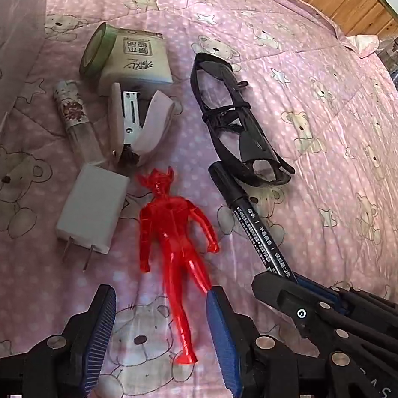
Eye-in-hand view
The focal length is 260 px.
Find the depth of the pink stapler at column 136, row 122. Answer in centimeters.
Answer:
Roughly 16.2 centimeters.
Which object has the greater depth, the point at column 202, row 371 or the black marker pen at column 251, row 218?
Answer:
The black marker pen at column 251, row 218 is the farther one.
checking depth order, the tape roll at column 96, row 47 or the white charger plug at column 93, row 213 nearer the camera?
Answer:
The white charger plug, by the look of it.
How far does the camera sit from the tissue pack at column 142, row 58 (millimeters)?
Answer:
Its depth is about 182 millimeters.
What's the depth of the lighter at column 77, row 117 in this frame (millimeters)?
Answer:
Maybe 158 millimeters.
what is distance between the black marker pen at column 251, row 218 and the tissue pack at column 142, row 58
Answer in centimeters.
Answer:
It comes to 14.4 centimeters.
